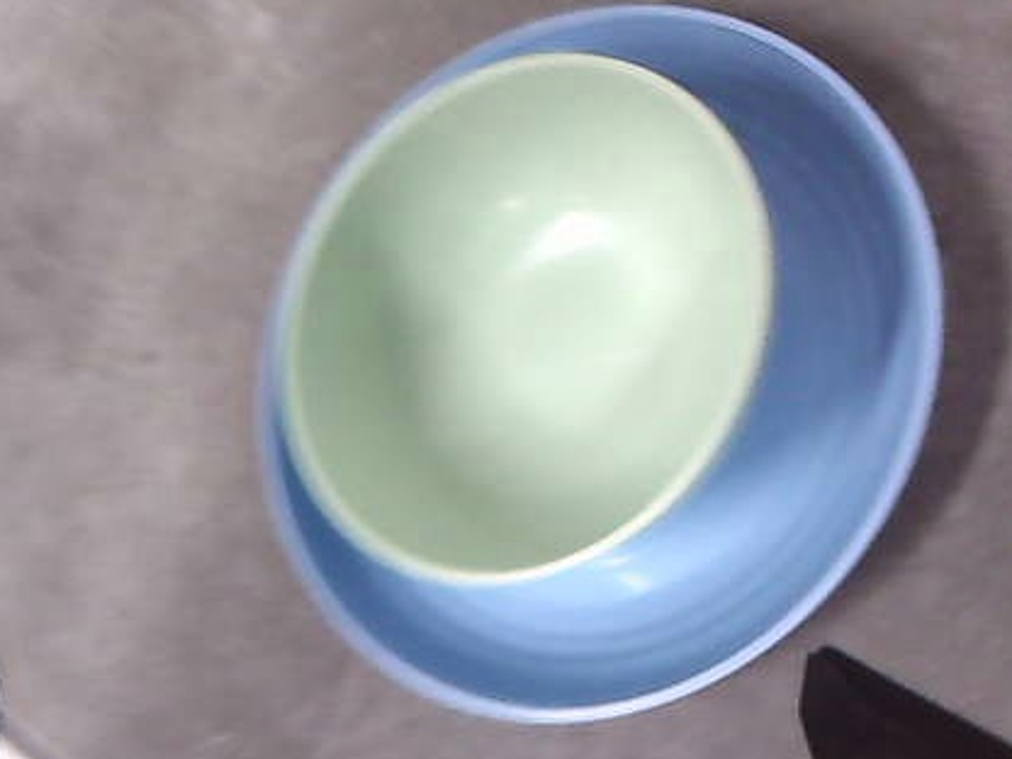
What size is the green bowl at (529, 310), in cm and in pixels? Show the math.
True size ≈ 13.5 cm
Opposite edges: (526, 57), (526, 575)
Size in pixels = 575 − 57 = 518 px
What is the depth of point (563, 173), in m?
0.315
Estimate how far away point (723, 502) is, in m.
0.299
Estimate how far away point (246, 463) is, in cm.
38.9
